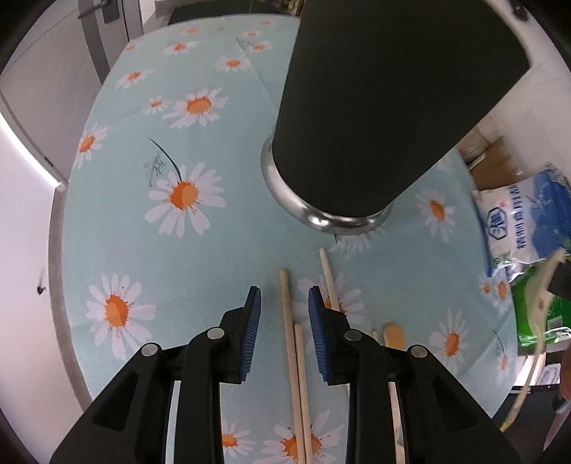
Tell me how far into the scene the point at (433, 250) sits, measured from the camera. I need it in cm. A rough figure will do.
17
Where along the depth axis is the point at (173, 154), counting from the camera, in cm? A rough figure will do.
16
How far is the point at (351, 332) from where the picture was taken, in cm? A rough figure will do.
8
The point at (200, 65) nearer to the lens than the point at (304, 419)? Reply YES or NO.
NO
Which lies at a shorter distance from the camera: the point at (312, 82) or the point at (465, 201)?
point at (312, 82)
